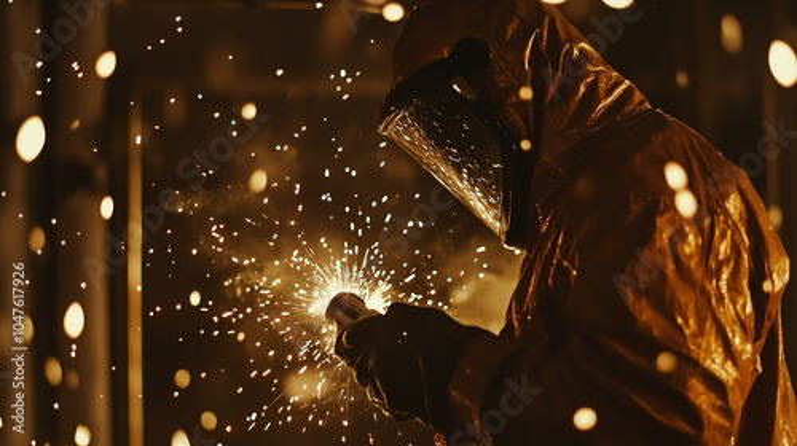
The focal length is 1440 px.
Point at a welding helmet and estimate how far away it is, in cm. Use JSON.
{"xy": [463, 137], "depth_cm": 215.0}
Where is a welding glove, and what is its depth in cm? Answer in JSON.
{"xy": [407, 359], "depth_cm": 201.3}
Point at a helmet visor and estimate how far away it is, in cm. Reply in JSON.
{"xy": [453, 147], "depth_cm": 217.5}
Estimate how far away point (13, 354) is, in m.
2.482
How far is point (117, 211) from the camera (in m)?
2.580
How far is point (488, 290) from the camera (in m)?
2.745
